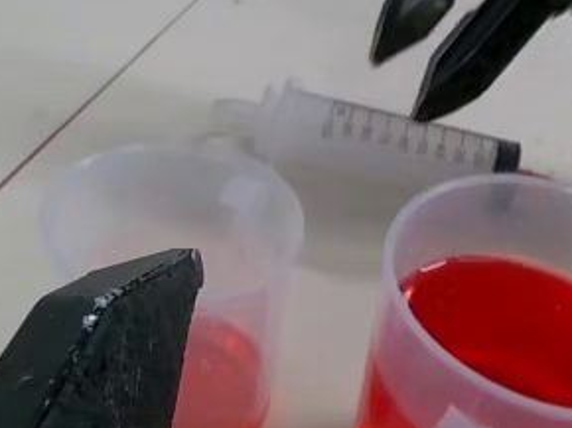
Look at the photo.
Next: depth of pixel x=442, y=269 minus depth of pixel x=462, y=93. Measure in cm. -8.2 cm
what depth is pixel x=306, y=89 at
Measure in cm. 46.5 cm
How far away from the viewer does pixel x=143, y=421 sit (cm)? 8.3 cm
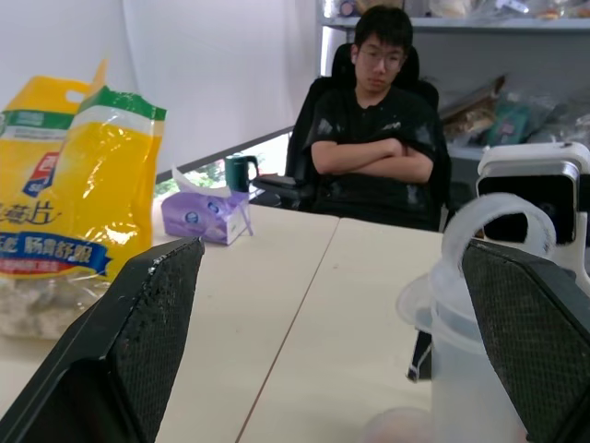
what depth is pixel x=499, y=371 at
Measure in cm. 8.1 cm
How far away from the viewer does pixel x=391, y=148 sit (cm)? 113.6 cm
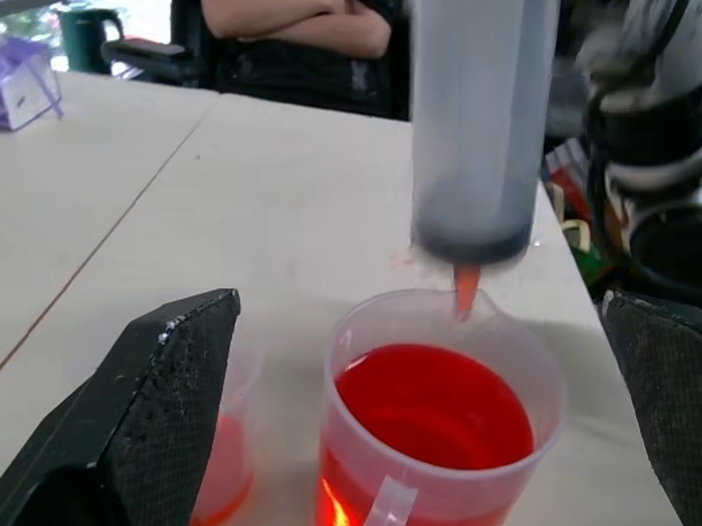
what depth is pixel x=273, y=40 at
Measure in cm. 109.2 cm
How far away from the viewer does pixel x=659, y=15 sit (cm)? 23.7 cm
